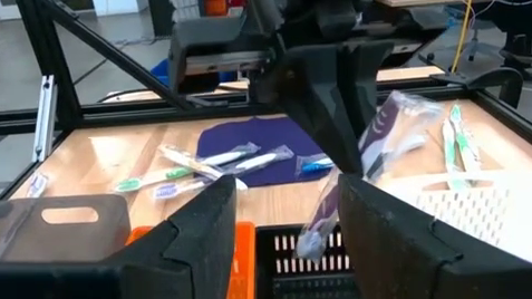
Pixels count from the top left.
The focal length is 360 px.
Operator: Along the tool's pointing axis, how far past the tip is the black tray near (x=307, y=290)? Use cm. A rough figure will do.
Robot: 15cm
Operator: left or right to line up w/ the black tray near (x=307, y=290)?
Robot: Right
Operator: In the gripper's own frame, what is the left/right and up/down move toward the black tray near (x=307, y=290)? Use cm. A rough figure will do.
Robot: 4cm to the right / 19cm down
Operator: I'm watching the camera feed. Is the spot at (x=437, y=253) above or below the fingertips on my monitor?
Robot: Below
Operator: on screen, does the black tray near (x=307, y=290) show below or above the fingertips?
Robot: Below
